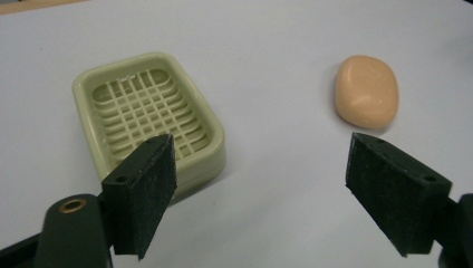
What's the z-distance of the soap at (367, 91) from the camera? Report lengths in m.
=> 0.218 m
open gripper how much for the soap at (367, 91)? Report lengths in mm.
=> 58 mm
